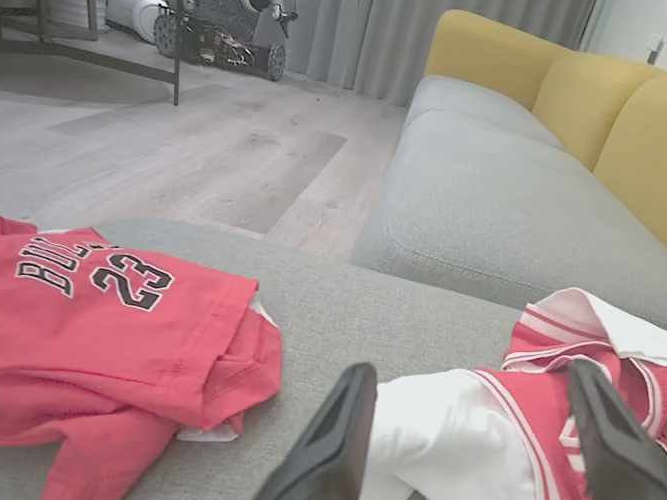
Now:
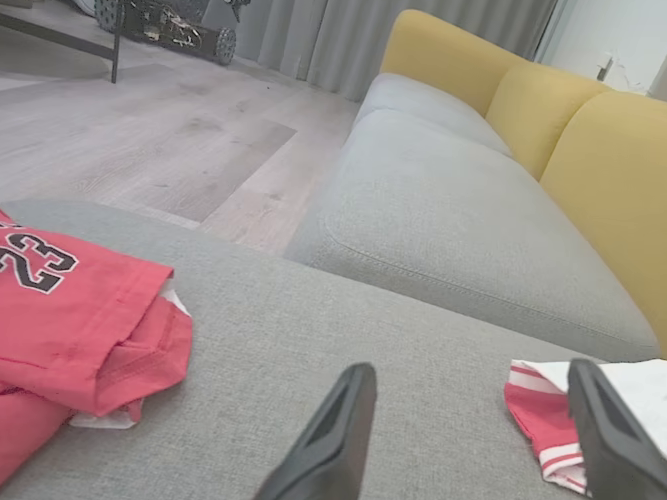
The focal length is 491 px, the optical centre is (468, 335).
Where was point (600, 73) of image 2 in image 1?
[651, 56]
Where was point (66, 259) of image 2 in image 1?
[162, 277]
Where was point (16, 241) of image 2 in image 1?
[116, 261]
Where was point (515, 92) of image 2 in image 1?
[562, 83]
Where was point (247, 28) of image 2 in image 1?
[295, 42]
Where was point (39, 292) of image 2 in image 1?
[141, 310]
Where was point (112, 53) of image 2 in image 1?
[173, 77]
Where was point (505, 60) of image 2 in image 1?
[550, 51]
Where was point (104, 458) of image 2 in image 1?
[211, 471]
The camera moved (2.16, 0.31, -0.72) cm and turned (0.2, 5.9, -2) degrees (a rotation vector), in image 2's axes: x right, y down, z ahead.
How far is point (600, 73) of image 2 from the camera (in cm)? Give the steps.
Same point in image 1: (651, 56)
Lens distortion: small
With the camera's turn undone = (651, 56) rotated by (-0.2, -5.9, 2) degrees = (604, 73)
Parallax in x = 604 - 600 = 4 px, too small to triangulate
Depth by eye ≈ 220.9 cm
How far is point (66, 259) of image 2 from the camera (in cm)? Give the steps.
Same point in image 1: (162, 277)
Lens distortion: too large to triangulate
Depth by eye ≈ 25.2 cm
